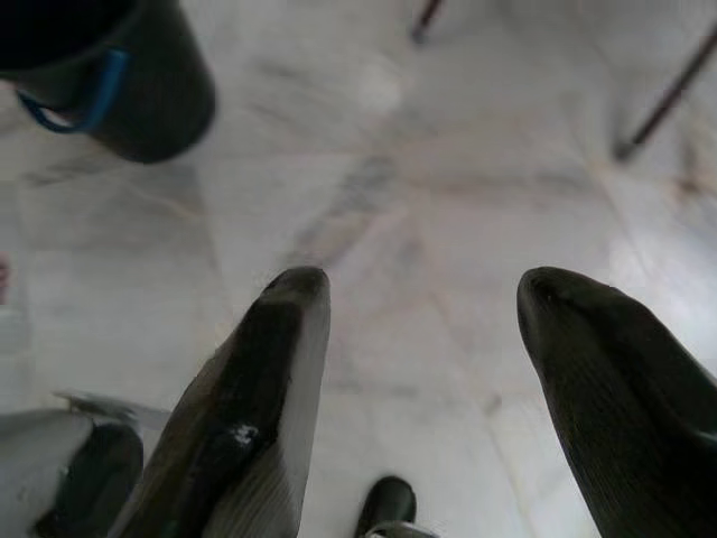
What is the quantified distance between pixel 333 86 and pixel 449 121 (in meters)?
0.230

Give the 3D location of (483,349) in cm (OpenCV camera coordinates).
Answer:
(19.8, 13.4, 69.5)

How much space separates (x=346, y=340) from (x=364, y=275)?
0.110 meters

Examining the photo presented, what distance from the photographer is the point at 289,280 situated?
3.24 inches

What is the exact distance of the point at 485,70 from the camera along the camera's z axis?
34.36 inches

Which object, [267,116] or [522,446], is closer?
[522,446]

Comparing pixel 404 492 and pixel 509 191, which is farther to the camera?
pixel 509 191

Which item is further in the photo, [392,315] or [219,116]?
[219,116]

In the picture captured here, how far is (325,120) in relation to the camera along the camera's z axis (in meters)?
0.853

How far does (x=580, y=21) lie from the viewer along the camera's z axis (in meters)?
0.887

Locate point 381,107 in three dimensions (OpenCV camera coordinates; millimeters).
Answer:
(52, -290, 856)

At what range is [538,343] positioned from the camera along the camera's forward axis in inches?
3.55

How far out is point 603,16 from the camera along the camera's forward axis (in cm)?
88.8

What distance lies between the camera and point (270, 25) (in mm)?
889

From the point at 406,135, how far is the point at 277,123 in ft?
0.793

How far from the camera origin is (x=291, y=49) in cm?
87.9

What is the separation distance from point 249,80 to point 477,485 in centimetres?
79.7

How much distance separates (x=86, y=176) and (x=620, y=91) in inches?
40.24

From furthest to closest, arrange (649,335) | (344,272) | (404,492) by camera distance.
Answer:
(344,272) > (404,492) > (649,335)

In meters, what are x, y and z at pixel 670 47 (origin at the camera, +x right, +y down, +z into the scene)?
(0.611, -0.411, 0.873)

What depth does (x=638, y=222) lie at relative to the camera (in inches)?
30.60

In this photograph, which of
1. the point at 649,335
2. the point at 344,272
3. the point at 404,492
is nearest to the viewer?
the point at 649,335

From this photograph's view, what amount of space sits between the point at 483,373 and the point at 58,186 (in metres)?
0.829
